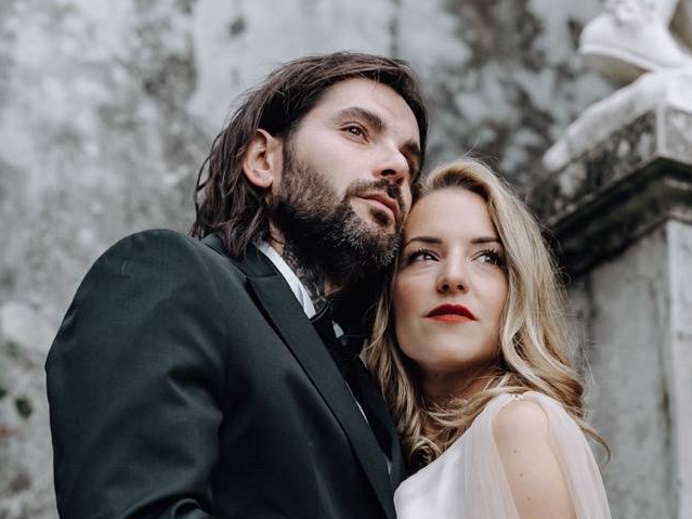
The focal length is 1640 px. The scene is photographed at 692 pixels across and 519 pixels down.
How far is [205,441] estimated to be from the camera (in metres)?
2.15

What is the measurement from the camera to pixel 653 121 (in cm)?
371

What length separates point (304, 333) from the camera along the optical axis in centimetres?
245

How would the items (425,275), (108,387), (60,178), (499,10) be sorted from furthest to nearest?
(499,10) > (60,178) > (425,275) > (108,387)

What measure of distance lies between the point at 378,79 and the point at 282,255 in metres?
0.41

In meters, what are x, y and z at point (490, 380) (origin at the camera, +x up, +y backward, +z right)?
(-0.20, -2.72, 0.24)

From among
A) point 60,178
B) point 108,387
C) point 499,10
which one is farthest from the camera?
point 499,10

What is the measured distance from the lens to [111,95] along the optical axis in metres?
4.73

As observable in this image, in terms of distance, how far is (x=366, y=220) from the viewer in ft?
8.84

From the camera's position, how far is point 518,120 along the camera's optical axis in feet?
17.9

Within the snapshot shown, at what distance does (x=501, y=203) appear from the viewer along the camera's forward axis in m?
2.89

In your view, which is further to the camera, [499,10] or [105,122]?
[499,10]

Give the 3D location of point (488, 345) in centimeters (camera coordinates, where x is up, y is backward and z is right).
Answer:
(-14, -278, 24)

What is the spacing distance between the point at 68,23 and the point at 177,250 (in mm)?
2549

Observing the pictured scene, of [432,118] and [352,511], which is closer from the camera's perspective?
[352,511]

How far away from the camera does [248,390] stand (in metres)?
2.27

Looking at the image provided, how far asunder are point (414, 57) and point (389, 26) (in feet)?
0.43

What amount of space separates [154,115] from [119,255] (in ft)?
8.24

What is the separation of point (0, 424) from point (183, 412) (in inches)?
88.2

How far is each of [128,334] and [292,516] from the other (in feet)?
1.08

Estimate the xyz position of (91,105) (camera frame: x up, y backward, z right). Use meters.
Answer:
(0.44, -4.68, -0.72)

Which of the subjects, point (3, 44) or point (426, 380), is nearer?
point (426, 380)

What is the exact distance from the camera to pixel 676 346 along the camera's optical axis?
3.53 m
